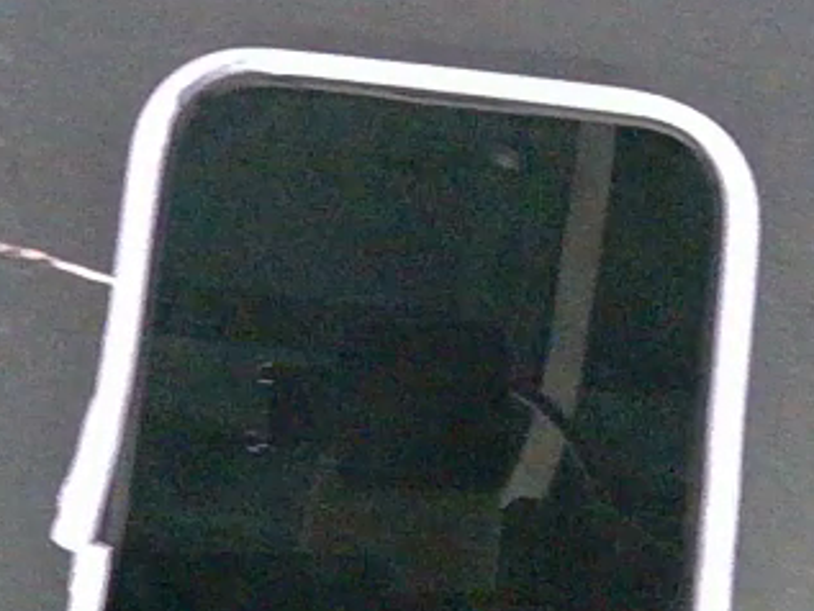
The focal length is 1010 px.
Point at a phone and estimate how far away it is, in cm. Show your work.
Position in the image: (396, 512)
Endpoints: (66, 486), (734, 538)
Size in the image = sqrt((734 - 66)^2 + (538 - 486)^2) = 670 px
Physical size: about 8.2 cm
Distance = focal length * physical size / size in the image = 1010 * 8.2 / 670 = 12.4 cm
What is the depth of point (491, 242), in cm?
12.6
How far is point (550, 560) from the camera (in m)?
0.12
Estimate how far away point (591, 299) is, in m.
0.12
